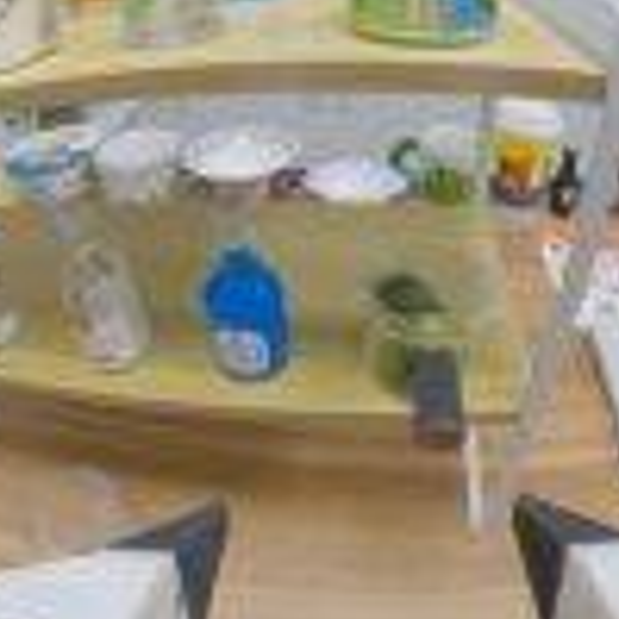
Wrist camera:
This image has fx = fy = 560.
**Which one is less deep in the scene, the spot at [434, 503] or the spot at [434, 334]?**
It's the spot at [434, 334].

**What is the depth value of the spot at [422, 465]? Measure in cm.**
The depth is 41.7 centimetres.

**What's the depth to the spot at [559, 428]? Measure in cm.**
Maybe 42.9 centimetres.

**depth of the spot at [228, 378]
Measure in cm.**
Somewhere near 28.7 centimetres.

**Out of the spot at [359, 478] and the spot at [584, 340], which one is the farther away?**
the spot at [584, 340]

